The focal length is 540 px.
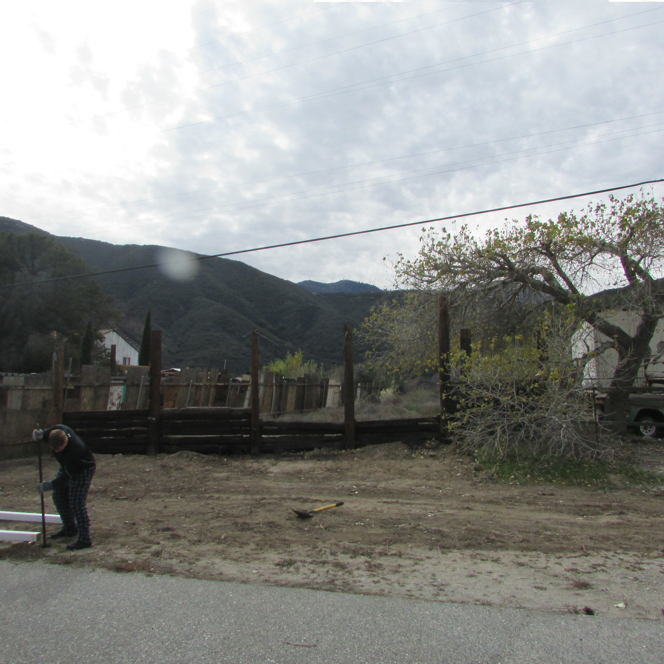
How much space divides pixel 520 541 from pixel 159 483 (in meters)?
5.96

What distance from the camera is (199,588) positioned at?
15.3ft

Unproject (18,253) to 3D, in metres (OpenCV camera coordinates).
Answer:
(-28.18, -7.10, 48.81)

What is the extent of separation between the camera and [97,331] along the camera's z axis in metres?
51.4

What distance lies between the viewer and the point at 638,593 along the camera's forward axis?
4.62 meters

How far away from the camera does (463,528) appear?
6480mm

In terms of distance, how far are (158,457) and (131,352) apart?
6335 centimetres

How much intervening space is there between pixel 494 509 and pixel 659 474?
4100mm

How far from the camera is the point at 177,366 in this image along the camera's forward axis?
6341 centimetres

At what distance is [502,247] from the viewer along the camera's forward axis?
1230 centimetres

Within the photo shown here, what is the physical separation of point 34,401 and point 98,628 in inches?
355

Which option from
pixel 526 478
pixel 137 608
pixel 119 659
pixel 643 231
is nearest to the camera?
pixel 119 659

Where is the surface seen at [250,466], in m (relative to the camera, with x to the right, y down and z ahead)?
(-1.59, 2.64, 10.66)

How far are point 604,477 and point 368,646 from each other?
719 cm

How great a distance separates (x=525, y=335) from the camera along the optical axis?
13594 mm

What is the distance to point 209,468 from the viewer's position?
34.4ft

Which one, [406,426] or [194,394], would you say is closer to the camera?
[406,426]

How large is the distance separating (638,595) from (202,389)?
523 inches

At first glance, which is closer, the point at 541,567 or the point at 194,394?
the point at 541,567

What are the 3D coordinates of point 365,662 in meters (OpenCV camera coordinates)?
(0.22, 2.12, 3.48)

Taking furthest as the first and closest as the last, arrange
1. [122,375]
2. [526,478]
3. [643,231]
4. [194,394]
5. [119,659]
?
[122,375] → [194,394] → [643,231] → [526,478] → [119,659]

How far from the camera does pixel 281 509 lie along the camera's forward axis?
7309 mm
